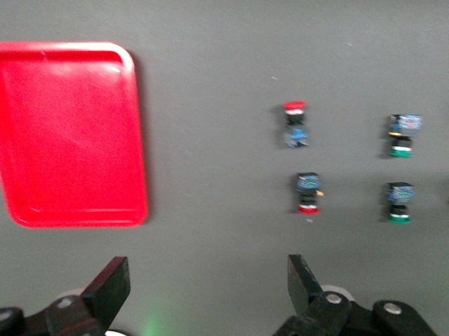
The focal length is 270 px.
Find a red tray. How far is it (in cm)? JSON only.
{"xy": [71, 134], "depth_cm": 50.7}
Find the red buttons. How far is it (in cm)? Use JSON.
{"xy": [295, 125], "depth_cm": 47.9}
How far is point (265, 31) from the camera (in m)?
0.469
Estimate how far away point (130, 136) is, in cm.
50.9
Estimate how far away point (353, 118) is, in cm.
50.8
